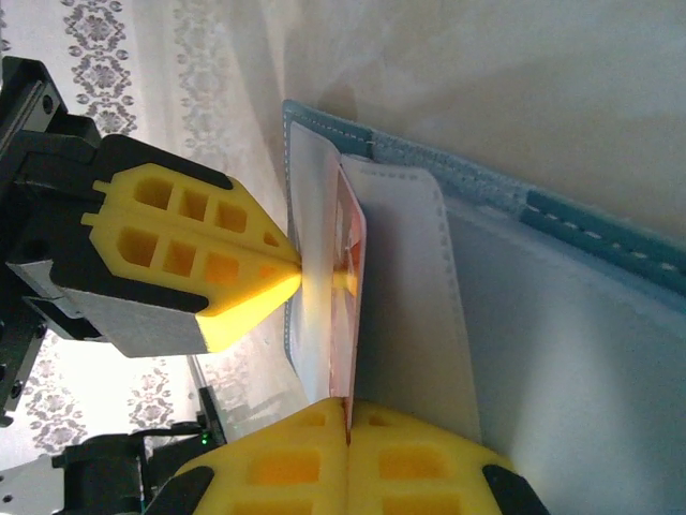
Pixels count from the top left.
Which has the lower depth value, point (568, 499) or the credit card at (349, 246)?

Point (568, 499).

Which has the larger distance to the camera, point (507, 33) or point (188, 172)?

Point (188, 172).

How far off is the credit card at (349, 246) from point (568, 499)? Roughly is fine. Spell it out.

Six centimetres.

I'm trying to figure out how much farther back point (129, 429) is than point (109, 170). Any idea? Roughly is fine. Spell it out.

Fifty-nine centimetres.

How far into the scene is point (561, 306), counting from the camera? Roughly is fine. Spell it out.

Six centimetres.

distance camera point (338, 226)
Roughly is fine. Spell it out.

Ten centimetres.

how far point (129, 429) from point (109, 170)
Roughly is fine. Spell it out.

Seventy-three centimetres.

